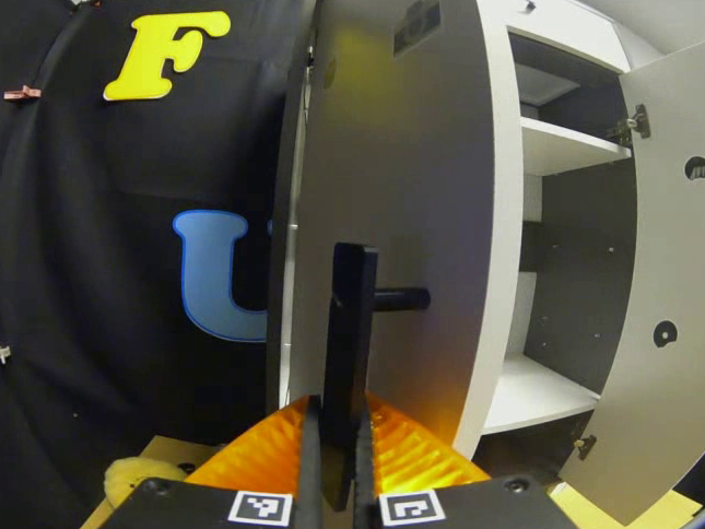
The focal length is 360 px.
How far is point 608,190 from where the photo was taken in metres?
0.465

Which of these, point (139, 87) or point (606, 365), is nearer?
point (606, 365)

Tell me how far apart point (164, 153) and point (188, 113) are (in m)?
0.116

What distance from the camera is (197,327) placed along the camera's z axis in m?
0.698

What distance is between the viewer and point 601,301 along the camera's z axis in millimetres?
483

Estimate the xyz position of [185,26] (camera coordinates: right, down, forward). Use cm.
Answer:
(-40.8, -66.3, 59.9)

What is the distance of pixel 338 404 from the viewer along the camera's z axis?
0.374 feet

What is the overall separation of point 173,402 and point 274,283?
2.080 ft

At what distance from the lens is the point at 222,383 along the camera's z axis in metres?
0.724

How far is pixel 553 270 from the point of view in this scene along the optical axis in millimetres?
635

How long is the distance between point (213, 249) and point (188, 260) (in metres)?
0.062

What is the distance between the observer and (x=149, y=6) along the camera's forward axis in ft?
1.839

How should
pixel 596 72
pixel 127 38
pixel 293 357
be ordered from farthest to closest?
pixel 127 38 → pixel 596 72 → pixel 293 357

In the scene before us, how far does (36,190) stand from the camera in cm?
55.7

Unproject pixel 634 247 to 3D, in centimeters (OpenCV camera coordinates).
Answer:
(43.1, -2.0, 40.5)

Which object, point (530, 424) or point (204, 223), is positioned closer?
point (530, 424)

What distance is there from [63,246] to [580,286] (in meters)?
1.085

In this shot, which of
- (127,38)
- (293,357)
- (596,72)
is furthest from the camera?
(127,38)

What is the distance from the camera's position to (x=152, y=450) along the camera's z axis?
65.0cm

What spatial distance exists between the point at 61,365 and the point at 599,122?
4.317ft

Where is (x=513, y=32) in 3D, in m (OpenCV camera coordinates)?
(0.233, -0.361, 0.348)

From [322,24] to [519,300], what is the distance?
2.241 ft

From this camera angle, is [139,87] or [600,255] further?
[139,87]
